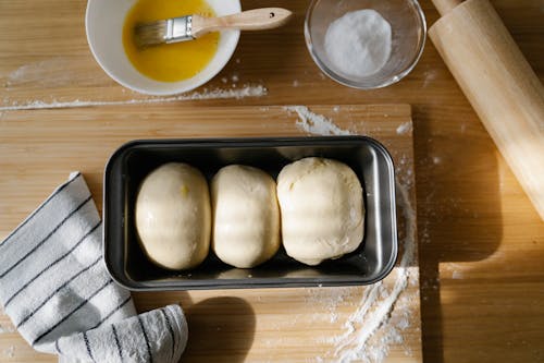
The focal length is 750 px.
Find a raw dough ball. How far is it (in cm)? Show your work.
Location: (320, 209)
Edge pixels: (314, 157), (324, 258)
Span in the image = √((324 - 314)² + (258 - 157)²) = 101 px
Physical span ≈ 8.8 cm
Distance = focal length × physical span / span in the image = 750 × 8.8 / 101 = 65.3 cm
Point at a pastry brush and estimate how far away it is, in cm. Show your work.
Location: (207, 25)
Edge pixels: (135, 35), (292, 14)
Span in the image = √((292 - 135)² + (35 - 14)²) = 158 px
Physical span ≈ 14.6 cm
Distance = focal length × physical span / span in the image = 750 × 14.6 / 158 = 69.3 cm
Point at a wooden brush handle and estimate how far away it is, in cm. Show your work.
Location: (242, 21)
Edge pixels: (193, 26), (292, 14)
Span in the image = √((292 - 193)² + (26 - 14)²) = 100 px
Physical span ≈ 9.1 cm
Distance = focal length × physical span / span in the image = 750 × 9.1 / 100 = 68.2 cm
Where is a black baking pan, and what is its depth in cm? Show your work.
Location: (271, 162)
Edge pixels: (103, 215), (393, 210)
Span in the image = √((393 - 103)² + (215 - 210)²) = 290 px
Physical span ≈ 25.0 cm
Distance = focal length × physical span / span in the image = 750 × 25.0 / 290 = 64.7 cm
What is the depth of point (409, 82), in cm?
73.2
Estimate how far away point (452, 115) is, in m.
0.73
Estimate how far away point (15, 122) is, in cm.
71.0
